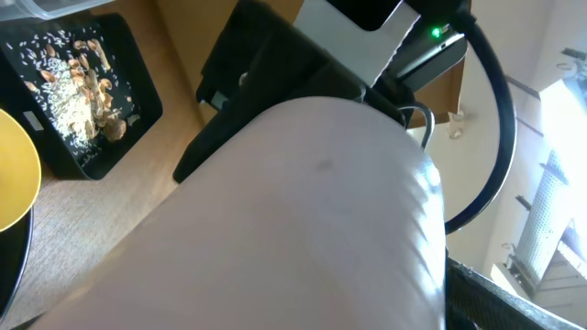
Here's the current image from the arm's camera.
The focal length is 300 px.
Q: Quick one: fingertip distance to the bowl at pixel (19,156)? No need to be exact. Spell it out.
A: thirty-three centimetres
